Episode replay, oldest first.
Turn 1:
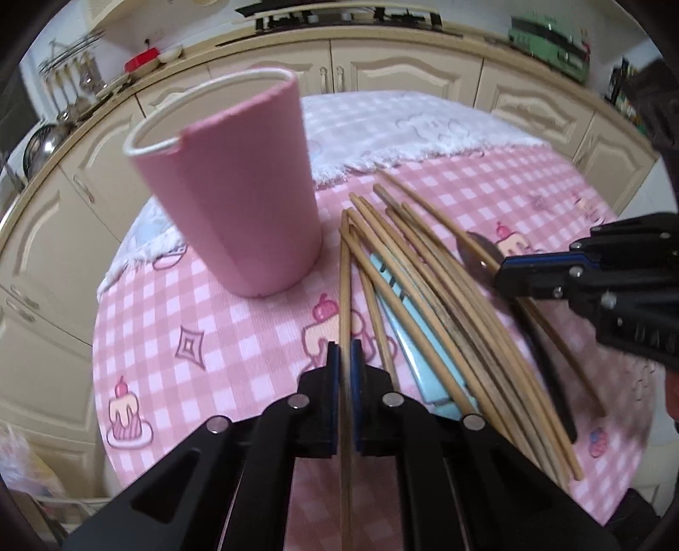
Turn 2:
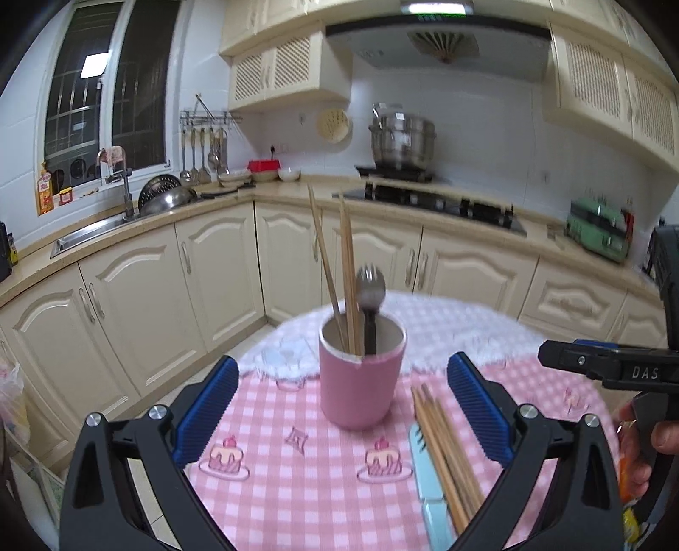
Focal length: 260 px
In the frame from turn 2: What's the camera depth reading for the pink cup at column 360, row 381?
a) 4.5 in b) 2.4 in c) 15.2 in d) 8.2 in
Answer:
d
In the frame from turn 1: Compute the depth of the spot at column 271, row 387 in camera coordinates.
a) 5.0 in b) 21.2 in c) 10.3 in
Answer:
a
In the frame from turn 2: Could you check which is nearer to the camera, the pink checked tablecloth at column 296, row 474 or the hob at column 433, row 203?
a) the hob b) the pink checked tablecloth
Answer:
b
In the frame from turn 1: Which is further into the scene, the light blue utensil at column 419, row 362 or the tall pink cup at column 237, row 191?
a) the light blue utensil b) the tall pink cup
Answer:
a
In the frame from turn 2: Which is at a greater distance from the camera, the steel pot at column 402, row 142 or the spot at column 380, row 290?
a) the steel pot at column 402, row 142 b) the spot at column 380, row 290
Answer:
a
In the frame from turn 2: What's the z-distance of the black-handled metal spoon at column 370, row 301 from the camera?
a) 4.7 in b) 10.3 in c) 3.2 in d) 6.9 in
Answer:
b
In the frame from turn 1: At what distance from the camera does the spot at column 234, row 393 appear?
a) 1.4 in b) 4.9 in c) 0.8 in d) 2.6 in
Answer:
b
